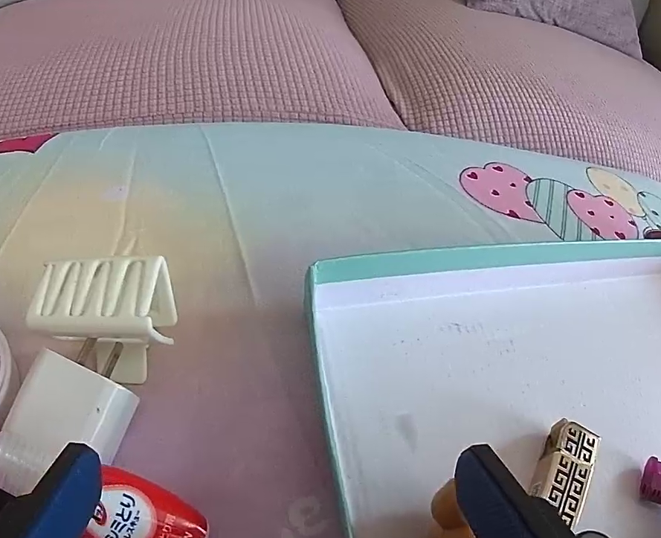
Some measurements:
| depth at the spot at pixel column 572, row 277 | 23 cm. |
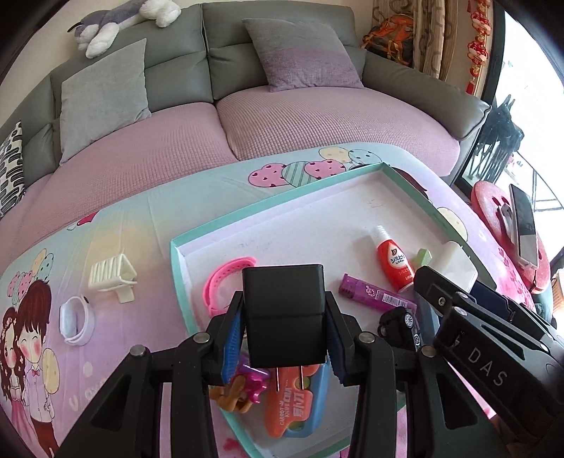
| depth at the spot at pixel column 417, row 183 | 28 cm. |
